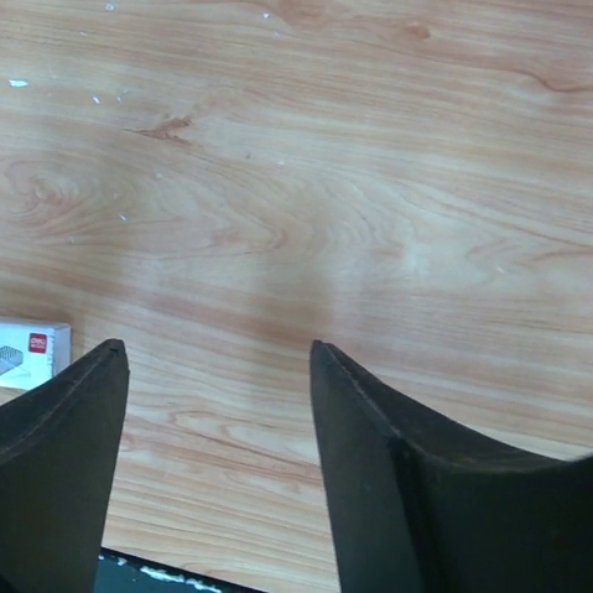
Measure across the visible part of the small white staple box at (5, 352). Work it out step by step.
Physical size ≈ 3.1 cm
Edge pixels: (2, 385), (9, 318)
Apparent size = √((9 − 2)² + (385 − 318)²) = 67 px
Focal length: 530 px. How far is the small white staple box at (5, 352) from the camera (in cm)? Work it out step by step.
Distance = focal length × physical size / apparent size = 530 × 3.1 / 67 = 24.5 cm
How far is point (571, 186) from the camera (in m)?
0.217
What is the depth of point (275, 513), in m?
0.247
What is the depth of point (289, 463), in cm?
24.4
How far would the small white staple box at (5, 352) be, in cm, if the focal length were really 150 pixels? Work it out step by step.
Distance = focal length × physical size / apparent size = 150 × 3.1 / 67 = 6.9 cm
